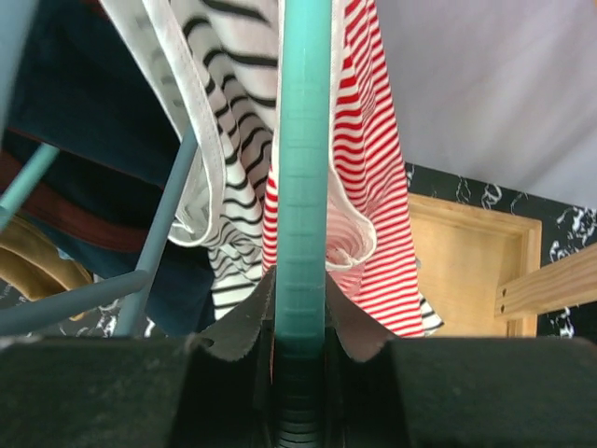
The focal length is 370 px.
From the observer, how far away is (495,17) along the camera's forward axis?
0.35 metres

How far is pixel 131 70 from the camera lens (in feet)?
0.53

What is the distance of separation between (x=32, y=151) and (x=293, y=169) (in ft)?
0.48

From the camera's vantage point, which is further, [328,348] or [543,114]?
[543,114]

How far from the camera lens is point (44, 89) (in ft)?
0.45

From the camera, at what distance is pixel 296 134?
87mm

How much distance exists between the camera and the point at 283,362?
90 millimetres

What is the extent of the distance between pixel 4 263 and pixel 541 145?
0.59m

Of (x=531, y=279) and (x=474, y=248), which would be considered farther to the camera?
(x=474, y=248)

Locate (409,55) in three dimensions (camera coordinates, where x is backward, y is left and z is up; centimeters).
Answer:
(-42.4, -12.6, 20.2)

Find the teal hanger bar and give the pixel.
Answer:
[303,168]

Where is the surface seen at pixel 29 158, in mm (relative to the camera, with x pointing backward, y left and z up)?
(-165, 125, 32)

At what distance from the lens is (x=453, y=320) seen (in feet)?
1.67

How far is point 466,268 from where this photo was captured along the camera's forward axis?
535 mm

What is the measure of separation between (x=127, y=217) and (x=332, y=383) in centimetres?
19.5

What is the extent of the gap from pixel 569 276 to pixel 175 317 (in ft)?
1.27

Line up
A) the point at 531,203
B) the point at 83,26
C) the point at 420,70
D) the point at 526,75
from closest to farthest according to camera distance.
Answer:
the point at 83,26, the point at 526,75, the point at 420,70, the point at 531,203

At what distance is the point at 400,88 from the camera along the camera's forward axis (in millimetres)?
476
